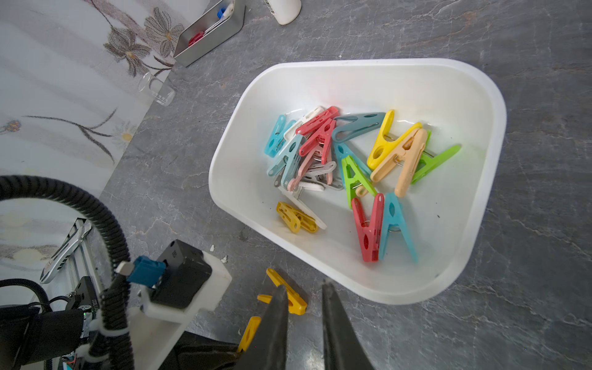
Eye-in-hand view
**Question:** After flipping this image so top swaps with bottom, is the white storage box at (438,93) on the left or right?
**Answer:** right

**Question:** Which direction, left or right, would a camera pan that heads toward the white storage box at (438,93)?
**Answer:** right

